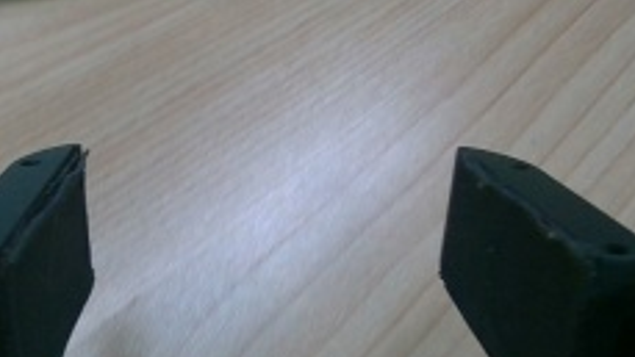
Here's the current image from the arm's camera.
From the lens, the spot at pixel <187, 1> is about 17.6 centimeters away.
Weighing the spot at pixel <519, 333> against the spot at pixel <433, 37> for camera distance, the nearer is the spot at pixel <519, 333>.
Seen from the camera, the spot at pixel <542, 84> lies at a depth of 18.4 centimeters.
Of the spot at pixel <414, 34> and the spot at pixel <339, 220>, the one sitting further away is the spot at pixel <414, 34>.
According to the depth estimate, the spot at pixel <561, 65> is 19.0 centimeters from the camera.
